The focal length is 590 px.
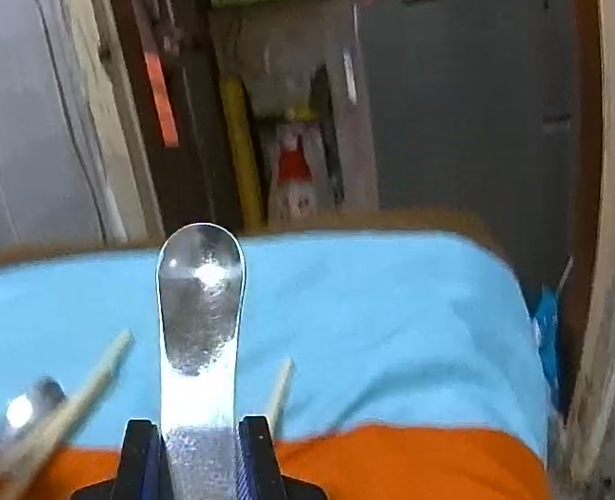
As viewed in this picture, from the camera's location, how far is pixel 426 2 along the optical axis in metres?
0.990

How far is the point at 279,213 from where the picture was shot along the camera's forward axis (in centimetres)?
177.9

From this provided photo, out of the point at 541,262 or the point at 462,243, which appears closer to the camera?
the point at 462,243

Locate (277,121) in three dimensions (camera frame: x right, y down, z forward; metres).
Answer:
(-0.091, -0.425, 1.910)

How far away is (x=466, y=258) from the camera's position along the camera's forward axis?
1.119ft

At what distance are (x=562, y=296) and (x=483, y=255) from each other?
80.0 centimetres

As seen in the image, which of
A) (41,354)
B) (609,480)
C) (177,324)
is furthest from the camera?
(609,480)

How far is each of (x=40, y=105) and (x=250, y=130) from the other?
1126 mm

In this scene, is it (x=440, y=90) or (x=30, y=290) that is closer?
(x=30, y=290)

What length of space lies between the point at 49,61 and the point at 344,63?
68.8cm

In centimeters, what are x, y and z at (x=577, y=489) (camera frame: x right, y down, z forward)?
(55.7, 45.1, 100.5)

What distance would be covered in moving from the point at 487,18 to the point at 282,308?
909 mm

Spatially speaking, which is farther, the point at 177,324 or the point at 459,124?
the point at 459,124

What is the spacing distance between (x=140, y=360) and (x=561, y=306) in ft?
3.158

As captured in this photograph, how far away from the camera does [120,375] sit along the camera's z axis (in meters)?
0.288

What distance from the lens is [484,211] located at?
46.11 inches

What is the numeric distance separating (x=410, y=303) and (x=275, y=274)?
0.081m

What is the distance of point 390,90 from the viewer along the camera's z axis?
3.460ft

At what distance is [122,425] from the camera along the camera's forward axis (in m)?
0.257

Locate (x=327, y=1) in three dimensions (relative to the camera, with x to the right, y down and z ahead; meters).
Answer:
(0.092, -0.819, 1.824)

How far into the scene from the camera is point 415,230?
373 millimetres

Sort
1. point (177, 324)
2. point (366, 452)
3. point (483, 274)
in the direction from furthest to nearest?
point (483, 274) > point (366, 452) > point (177, 324)

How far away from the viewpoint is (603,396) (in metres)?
0.916
